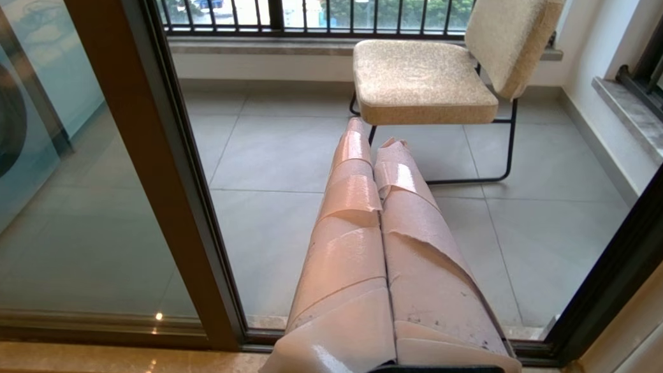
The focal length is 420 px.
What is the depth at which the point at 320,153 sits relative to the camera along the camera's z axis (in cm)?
194.6

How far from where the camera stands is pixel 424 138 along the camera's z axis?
80.86 inches

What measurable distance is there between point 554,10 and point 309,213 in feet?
3.65

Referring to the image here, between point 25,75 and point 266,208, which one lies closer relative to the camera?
point 25,75

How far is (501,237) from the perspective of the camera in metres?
1.59

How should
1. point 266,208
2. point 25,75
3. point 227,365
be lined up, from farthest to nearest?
point 266,208 > point 227,365 > point 25,75

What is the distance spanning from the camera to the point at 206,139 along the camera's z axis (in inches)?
79.44

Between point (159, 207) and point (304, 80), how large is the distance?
1616mm

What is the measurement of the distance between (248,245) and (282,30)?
128.3 cm

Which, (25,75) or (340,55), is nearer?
(25,75)

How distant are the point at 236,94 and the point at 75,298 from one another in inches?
57.64

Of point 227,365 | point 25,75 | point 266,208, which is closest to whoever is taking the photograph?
point 25,75

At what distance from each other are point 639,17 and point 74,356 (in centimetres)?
243.2

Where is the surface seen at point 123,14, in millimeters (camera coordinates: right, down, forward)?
(-283, -234, 565)

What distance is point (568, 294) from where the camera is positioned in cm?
141.2

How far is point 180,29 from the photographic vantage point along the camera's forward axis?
7.501 ft

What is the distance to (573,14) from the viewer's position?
6.674 ft

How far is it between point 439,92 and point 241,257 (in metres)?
0.97

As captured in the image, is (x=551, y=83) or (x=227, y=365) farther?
(x=551, y=83)

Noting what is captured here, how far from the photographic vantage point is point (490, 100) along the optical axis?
5.122 ft

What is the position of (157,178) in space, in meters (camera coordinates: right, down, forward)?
(-0.324, -0.015, 0.773)

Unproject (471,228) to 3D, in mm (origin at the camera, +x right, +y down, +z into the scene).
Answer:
(553, 168, 1624)

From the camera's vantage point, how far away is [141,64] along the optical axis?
0.61m
